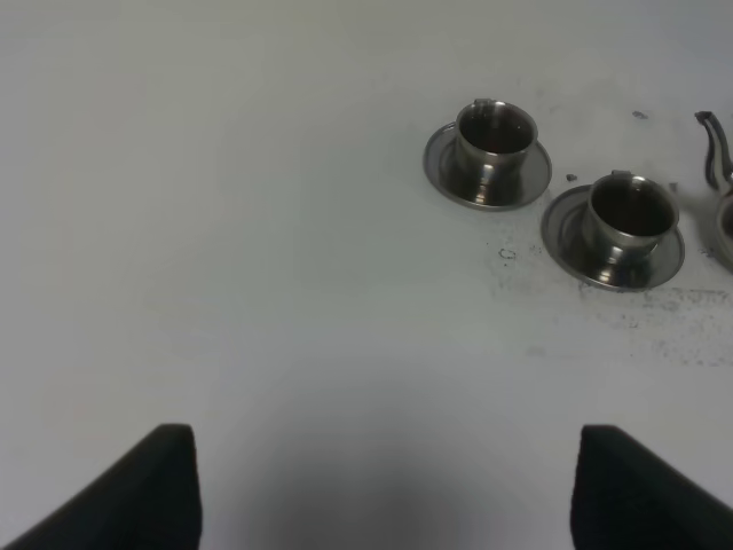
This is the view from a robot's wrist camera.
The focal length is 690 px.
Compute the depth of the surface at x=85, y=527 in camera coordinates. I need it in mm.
~86 mm
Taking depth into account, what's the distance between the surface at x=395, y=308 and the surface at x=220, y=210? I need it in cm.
~14.2 cm
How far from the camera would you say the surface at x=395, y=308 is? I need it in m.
~0.436 m
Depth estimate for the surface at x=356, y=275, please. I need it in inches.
~17.7 in
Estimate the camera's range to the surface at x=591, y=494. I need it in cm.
~11.5 cm
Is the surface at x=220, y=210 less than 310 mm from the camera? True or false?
false
